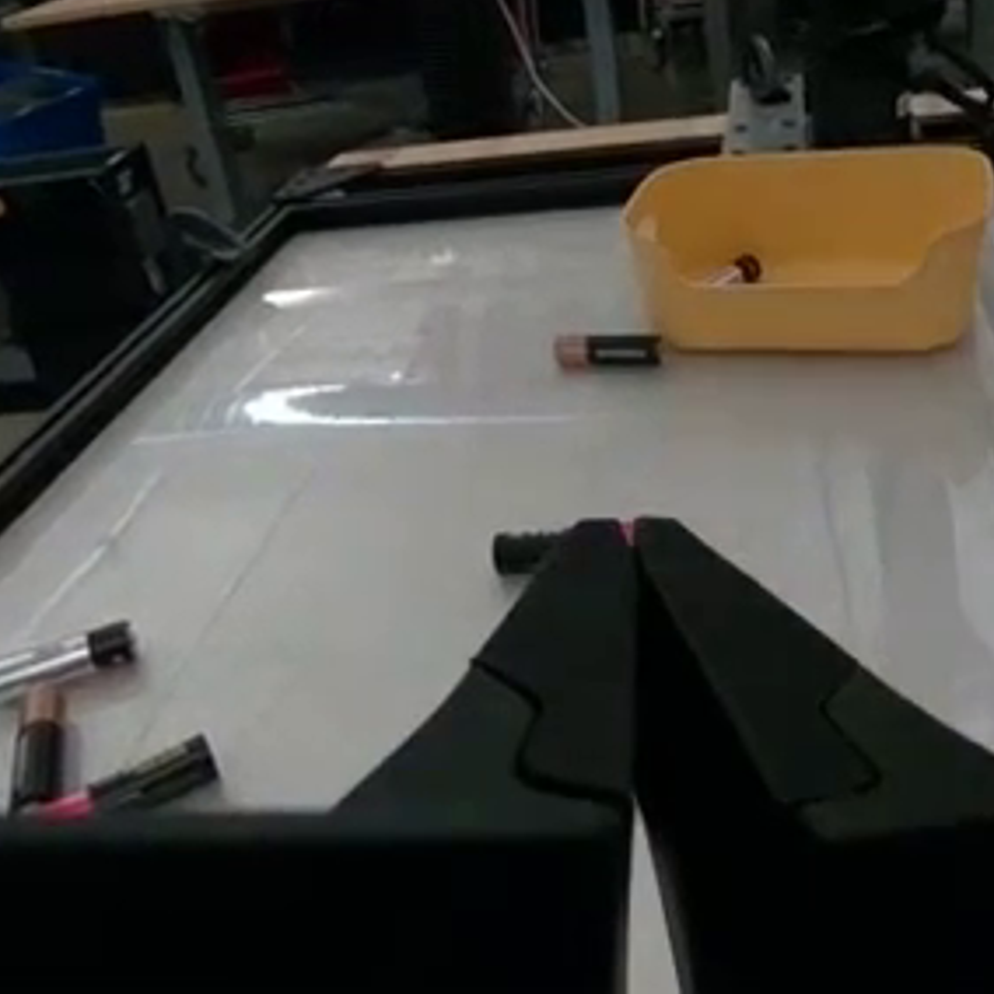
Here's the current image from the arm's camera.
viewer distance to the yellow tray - 0.540 metres
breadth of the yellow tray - 0.141 metres
